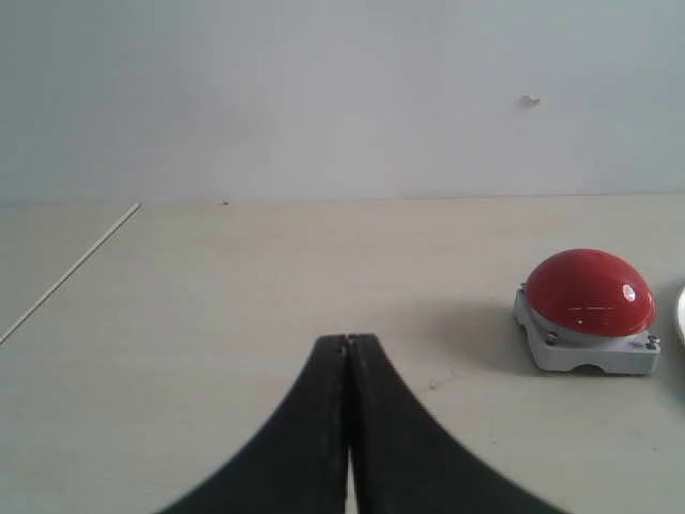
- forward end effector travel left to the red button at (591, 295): 9.6 in
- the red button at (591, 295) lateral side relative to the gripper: right
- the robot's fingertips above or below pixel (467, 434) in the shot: above
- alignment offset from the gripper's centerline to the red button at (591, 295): right: 7.1 in / down: 4.1 in
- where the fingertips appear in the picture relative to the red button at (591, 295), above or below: below
